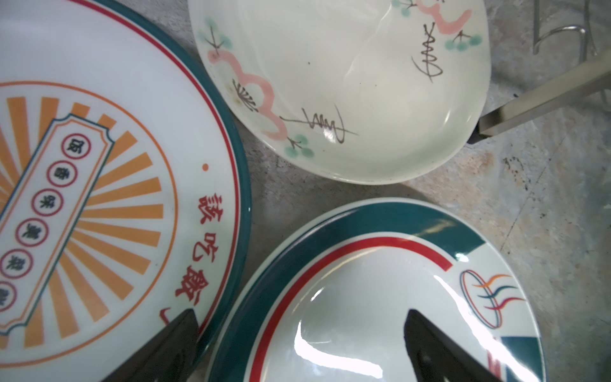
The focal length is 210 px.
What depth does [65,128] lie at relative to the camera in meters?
0.111

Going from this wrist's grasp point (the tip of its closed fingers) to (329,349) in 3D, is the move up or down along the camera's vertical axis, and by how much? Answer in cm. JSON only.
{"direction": "down", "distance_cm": 3.2}

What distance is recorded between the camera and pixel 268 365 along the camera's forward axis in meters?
0.113

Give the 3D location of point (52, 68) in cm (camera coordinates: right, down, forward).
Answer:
(-12.4, -5.9, 10.6)

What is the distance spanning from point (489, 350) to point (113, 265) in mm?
229

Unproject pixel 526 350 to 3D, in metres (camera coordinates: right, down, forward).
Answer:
(0.144, 0.092, 0.136)

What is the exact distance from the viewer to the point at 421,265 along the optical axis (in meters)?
0.138

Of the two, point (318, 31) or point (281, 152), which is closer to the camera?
point (281, 152)

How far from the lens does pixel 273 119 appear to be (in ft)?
0.397

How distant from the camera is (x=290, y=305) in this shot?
0.384 ft

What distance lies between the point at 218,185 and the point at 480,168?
192 mm

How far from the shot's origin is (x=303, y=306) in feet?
0.396

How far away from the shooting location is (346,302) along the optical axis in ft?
0.424

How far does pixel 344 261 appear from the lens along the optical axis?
0.125 metres

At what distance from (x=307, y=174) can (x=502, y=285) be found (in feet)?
0.466

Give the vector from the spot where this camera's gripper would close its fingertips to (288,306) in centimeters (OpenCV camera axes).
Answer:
(-0.6, 0.5, 2.2)

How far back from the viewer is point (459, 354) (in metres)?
0.068

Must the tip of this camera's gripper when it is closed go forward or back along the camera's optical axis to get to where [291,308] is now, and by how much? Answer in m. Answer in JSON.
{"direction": "forward", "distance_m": 0.024}

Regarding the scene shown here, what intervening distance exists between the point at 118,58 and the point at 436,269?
0.213 metres

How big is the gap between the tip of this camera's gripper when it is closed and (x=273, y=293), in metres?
0.022

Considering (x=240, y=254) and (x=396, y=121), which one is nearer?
(x=240, y=254)

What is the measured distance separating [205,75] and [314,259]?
0.347 feet

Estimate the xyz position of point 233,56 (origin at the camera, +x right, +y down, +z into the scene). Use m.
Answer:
(-0.038, -0.073, 0.120)

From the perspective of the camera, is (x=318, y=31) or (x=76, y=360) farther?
(x=318, y=31)
